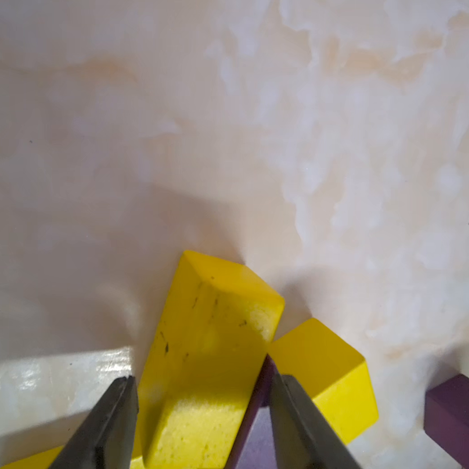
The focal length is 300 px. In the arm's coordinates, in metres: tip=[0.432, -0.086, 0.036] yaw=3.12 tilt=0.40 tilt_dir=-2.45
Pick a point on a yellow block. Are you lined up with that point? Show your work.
Yellow block: pixel (208, 340)
Where the gripper would land: (200, 395)
Error right in the picture ≈ 0.002 m
Error up in the picture ≈ 0.021 m
Picture right, in the arm's axes = (cos(yaw), sin(yaw)) = (cos(3.12), sin(3.12)) = (-1.000, 0.022)
Picture up, in the arm's axes = (-sin(yaw), cos(yaw)) = (-0.022, -1.000)
Move = error right × picture right + error up × picture up = 0.002 × (-1.000, 0.022) + 0.021 × (-0.022, -1.000) = (-0.002, -0.021) m
Goal = tip + move = (0.432, -0.086) + (-0.002, -0.021) = (0.430, -0.107) m
Length of the move = √((-0.002)² + (-0.021)²) = 0.021 m
Lined up (within 0.02 m)? 0.021 ≥ 0.02, so no
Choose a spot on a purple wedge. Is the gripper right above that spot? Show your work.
Purple wedge: pixel (250, 433)
Where the gripper would land: (200, 395)
Error right in the picture ≈ 0.015 m
Error up in the picture ≈ -0.012 m
Picture right, in the arm's axes = (cos(yaw), sin(yaw)) = (cos(3.12), sin(3.12)) = (-1.000, 0.022)
Picture up, in the arm's axes = (-sin(yaw), cos(yaw)) = (-0.022, -1.000)
Move = error right × picture right + error up × picture up = 0.015 × (-1.000, 0.022) + (-0.012) × (-0.022, -1.000) = (-0.015, 0.012) m
Goal = tip + move = (0.432, -0.086) + (-0.015, 0.012) = (0.417, -0.074) m
Length of the move = √((-0.015)² + 0.012²) = 0.019 m
Lined up (within 0.02 m)? 0.019 < 0.02, so yes
